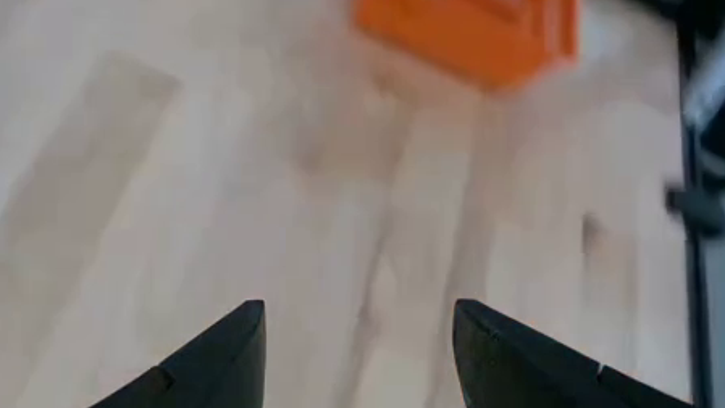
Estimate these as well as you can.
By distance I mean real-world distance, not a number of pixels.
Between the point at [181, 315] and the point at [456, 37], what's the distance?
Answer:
Approx. 24.5cm.
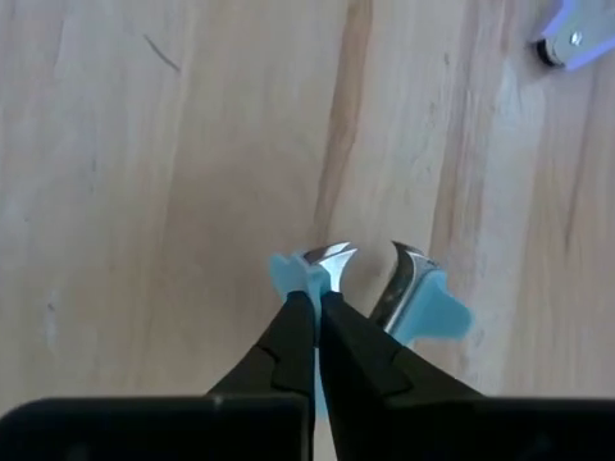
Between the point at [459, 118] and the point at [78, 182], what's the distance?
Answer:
Approx. 13.0cm.
